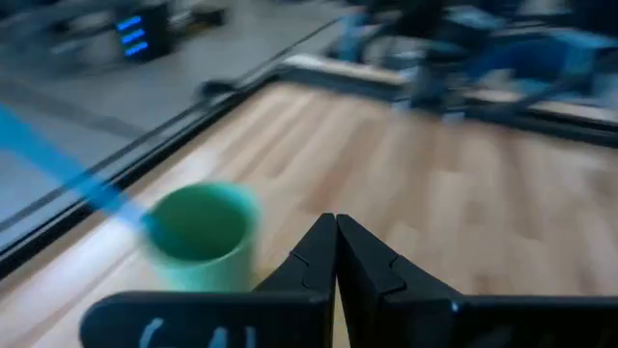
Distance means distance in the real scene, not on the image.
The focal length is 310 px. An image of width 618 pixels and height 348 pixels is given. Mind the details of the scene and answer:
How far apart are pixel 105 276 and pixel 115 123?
8.556 ft

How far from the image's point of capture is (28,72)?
3.250 meters

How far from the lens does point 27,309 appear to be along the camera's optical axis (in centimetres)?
31.6

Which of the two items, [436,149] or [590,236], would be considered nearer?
[590,236]

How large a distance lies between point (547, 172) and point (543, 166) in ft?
0.062

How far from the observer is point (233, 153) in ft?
1.796

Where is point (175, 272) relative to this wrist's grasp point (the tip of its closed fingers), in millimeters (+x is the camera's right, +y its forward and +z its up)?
(-100, 97, -44)

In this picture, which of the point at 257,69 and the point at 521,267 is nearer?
the point at 521,267

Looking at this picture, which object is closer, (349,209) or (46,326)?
(46,326)

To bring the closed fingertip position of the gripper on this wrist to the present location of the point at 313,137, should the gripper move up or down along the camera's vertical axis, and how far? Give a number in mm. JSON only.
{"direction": "up", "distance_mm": 93}

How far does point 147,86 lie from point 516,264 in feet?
11.304

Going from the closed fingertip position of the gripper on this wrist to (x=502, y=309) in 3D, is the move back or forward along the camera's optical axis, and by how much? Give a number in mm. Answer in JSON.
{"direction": "back", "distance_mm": 75}

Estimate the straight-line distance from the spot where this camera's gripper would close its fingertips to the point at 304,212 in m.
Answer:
0.329

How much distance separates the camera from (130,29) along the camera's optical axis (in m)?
3.401

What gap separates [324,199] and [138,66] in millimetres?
3844

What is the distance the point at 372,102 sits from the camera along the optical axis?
724mm

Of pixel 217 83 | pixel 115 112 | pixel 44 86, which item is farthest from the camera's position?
pixel 44 86

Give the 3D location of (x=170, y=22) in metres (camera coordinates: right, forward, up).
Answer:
(-1.615, 3.561, 1.769)

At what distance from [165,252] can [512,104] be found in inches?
27.48

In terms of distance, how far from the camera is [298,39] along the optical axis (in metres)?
4.416

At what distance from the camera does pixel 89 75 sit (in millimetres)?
3228

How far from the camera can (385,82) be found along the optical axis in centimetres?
78.5

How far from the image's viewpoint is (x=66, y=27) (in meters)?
3.253

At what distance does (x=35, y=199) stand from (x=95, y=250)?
1.965m

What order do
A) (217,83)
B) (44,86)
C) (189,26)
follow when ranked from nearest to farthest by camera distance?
(217,83) < (44,86) < (189,26)

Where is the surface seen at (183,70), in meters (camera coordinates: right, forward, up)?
(-1.403, 3.436, 1.178)

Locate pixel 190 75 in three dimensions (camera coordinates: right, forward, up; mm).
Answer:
(-1282, 3318, 1075)
